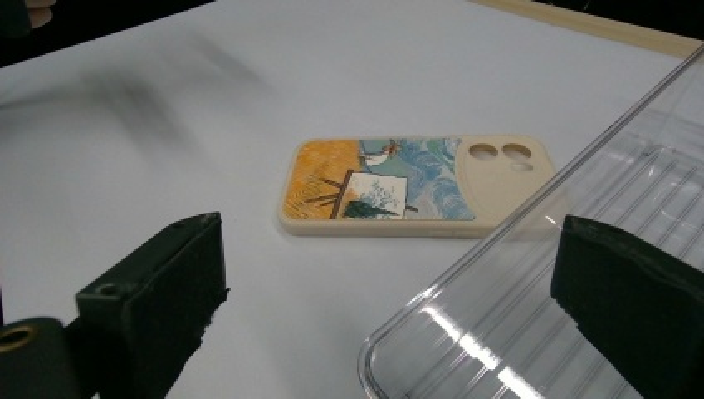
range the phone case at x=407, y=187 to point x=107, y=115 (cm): 30.5
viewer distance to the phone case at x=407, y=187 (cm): 22.0
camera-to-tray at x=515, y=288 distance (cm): 18.1
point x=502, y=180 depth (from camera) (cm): 21.7
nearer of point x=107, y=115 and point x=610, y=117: point x=610, y=117
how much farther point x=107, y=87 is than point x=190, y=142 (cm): 8.6
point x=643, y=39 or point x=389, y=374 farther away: point x=643, y=39
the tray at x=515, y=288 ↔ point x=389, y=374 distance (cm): 7.7
